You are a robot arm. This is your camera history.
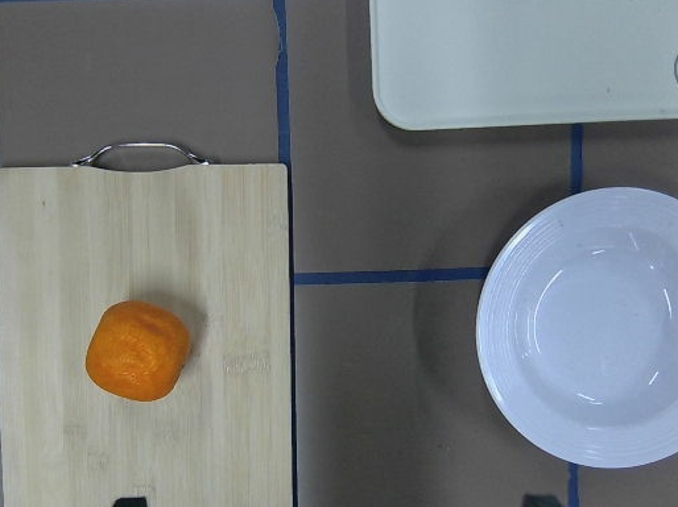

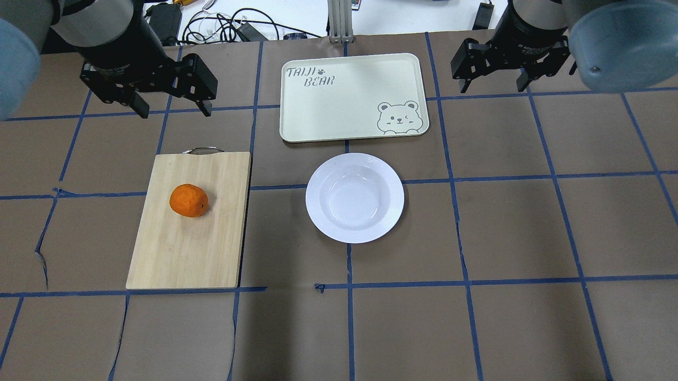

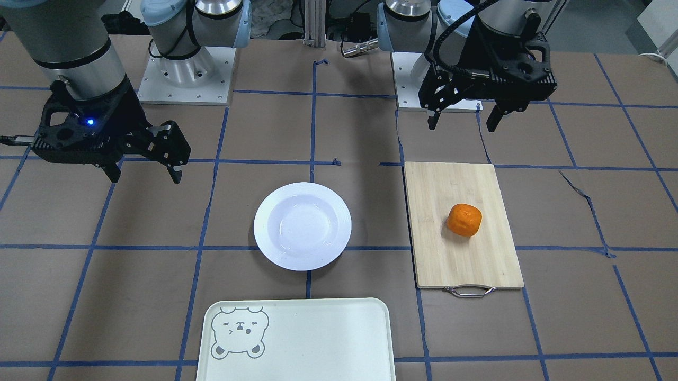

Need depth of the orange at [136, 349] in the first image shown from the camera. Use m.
Approx. 0.437 m
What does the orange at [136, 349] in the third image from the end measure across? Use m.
Approx. 0.067 m
